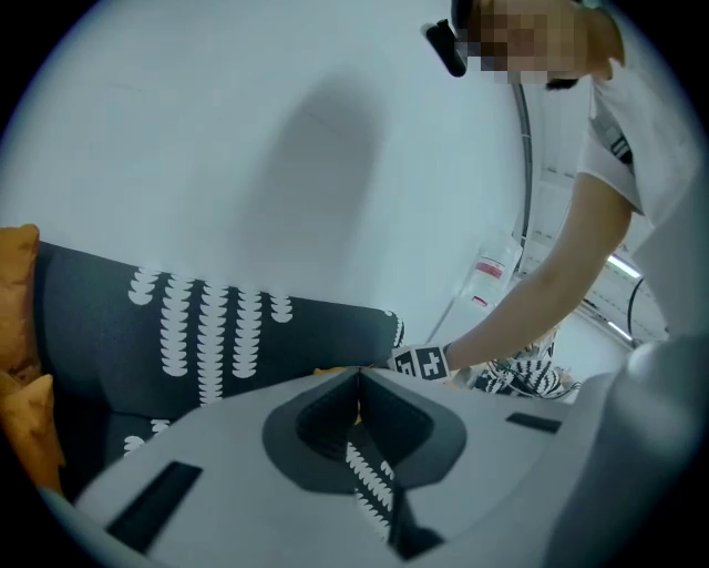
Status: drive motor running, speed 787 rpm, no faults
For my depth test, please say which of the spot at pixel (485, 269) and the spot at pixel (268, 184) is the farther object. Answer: The spot at pixel (485, 269) is the more distant one.
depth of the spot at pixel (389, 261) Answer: Maybe 53.0cm.
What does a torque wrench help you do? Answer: It helps you tighten a bolt or nut to a specific torque.
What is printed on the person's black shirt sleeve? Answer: The shirt is white, not black, and its sleeve has a dark patch with light markings.
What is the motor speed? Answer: The motor speed is 787 rpm.
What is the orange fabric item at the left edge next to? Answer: It is next to the dark surface with the white leaf-like pattern.
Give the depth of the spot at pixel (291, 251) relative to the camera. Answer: Roughly 34.5cm.
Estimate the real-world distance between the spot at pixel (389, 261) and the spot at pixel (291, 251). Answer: Best guess: 30.8cm.
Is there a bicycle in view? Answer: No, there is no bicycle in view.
